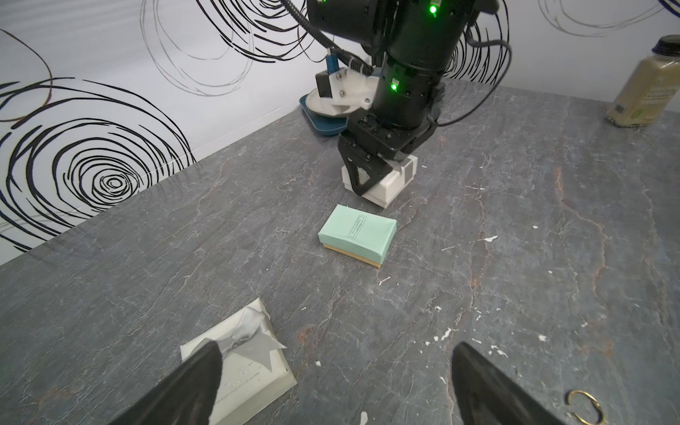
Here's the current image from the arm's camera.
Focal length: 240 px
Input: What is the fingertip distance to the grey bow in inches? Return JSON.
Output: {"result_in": 5.1}
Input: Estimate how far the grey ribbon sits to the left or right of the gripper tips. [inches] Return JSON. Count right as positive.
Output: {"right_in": 3.7}
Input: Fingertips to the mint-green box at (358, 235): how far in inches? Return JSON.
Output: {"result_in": 7.1}
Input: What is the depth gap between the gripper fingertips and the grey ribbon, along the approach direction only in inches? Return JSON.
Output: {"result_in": 9.8}
